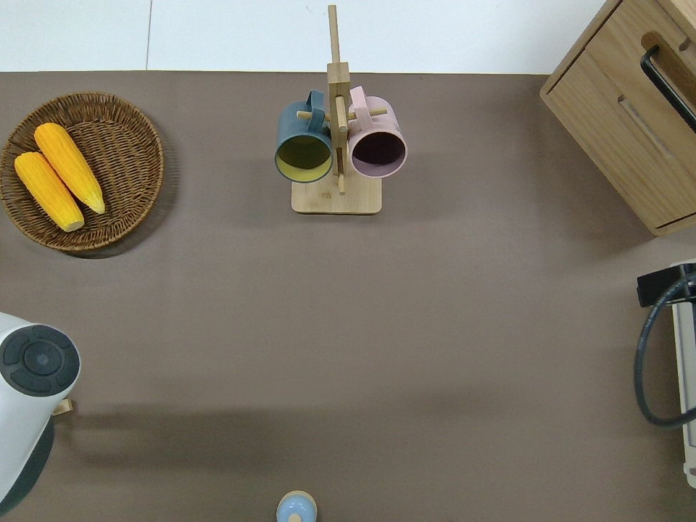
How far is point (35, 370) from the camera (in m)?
0.44
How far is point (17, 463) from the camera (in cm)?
43.6
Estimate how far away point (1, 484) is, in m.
0.42
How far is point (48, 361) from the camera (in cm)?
45.5
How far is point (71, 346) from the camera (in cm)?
47.9
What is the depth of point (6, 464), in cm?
42.8
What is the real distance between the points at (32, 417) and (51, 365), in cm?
4.6
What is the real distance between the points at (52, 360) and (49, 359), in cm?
0.2
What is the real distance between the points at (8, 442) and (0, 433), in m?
0.01
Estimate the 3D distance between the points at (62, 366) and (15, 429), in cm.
6.1
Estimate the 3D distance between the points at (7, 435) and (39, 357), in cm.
6.8
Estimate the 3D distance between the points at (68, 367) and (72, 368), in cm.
0.4
